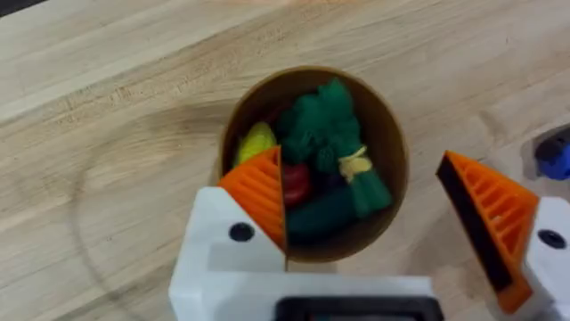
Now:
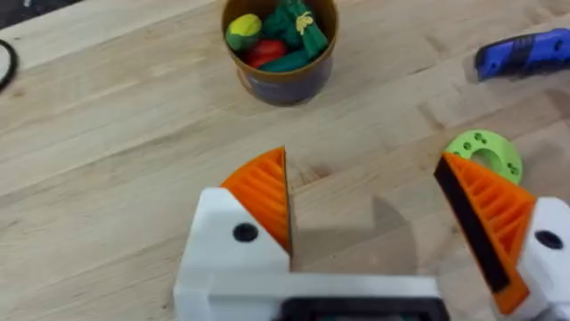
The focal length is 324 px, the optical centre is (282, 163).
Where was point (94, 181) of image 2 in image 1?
out of view
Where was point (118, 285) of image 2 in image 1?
out of view
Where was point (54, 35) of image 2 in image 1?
[71, 156]
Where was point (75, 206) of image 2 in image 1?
out of view
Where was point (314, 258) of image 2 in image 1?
out of view
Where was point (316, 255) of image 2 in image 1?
out of view
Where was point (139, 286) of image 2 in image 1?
out of view
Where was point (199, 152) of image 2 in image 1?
out of view
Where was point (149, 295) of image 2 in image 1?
out of view
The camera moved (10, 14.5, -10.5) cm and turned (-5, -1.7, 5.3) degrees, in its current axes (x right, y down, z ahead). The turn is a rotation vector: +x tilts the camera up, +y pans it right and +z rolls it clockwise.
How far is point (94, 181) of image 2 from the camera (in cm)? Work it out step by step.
Match in image 1: out of view, so can't triangulate
Depth ≈ 41.9 cm
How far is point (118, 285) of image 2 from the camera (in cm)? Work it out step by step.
Match in image 1: out of view, so can't triangulate
Depth ≈ 42.8 cm
